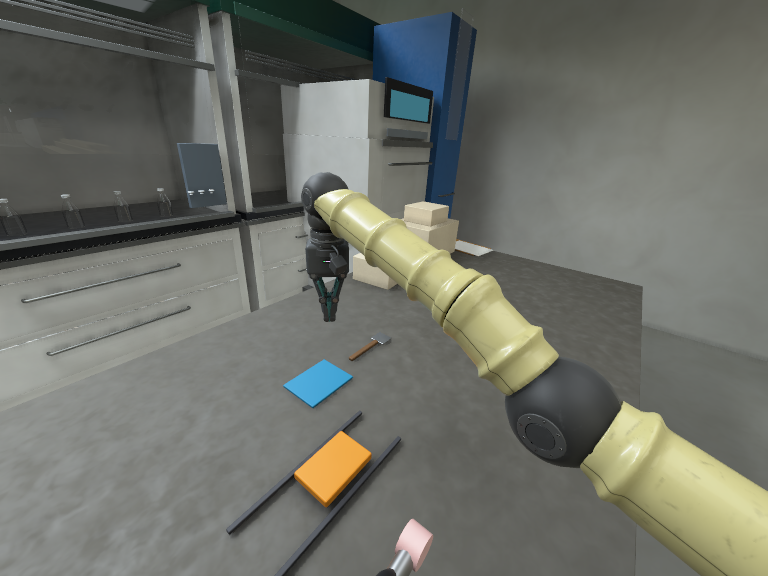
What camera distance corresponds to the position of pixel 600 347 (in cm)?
111.4

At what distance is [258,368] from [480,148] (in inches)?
127.25

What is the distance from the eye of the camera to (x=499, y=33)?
290.7 centimetres

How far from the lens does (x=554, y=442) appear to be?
12.39 inches

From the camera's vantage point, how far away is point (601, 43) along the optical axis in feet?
8.26

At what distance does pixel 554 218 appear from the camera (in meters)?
3.10

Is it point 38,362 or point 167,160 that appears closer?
point 38,362

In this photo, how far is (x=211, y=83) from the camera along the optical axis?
6.044ft

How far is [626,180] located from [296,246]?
2.84 metres

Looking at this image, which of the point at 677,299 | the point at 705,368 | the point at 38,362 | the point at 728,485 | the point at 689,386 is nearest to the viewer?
the point at 728,485

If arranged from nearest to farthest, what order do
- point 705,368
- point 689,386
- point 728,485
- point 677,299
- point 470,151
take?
point 728,485 → point 689,386 → point 705,368 → point 677,299 → point 470,151

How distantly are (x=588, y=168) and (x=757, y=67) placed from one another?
1050 millimetres

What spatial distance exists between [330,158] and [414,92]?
0.74 metres

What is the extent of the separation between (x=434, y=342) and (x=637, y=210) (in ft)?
8.82

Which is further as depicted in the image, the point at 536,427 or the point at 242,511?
the point at 242,511

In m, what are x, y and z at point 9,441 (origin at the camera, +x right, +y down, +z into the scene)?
(-0.789, 0.323, 0.670)

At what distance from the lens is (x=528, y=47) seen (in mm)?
2809

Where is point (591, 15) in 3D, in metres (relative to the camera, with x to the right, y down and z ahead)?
(1.635, -2.147, 2.505)

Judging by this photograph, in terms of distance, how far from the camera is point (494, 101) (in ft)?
10.17

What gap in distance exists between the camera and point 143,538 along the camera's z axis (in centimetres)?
52.5

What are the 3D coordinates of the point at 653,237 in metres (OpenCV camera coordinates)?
(2.280, -0.427, 2.689)

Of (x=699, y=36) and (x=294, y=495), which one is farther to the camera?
(x=699, y=36)

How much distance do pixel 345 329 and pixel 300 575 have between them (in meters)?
0.70
